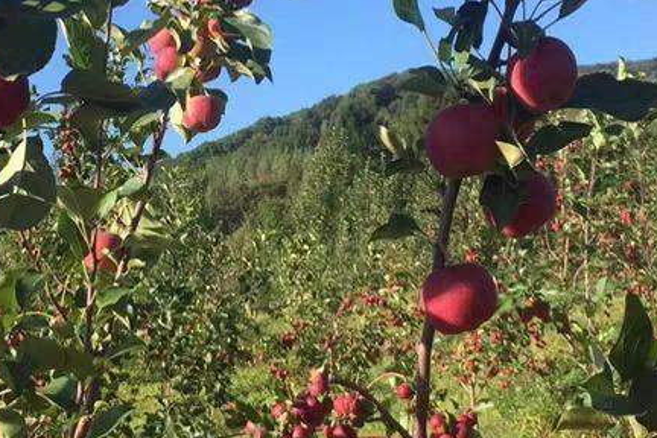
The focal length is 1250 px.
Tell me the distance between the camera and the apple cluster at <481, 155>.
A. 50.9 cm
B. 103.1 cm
B
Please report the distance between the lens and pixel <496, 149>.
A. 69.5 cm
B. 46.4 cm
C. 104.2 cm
C
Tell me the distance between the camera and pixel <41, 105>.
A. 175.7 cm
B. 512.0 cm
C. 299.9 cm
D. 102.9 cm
D
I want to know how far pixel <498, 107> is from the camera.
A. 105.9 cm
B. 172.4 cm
A
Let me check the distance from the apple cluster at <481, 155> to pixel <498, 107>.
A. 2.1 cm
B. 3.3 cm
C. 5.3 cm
C
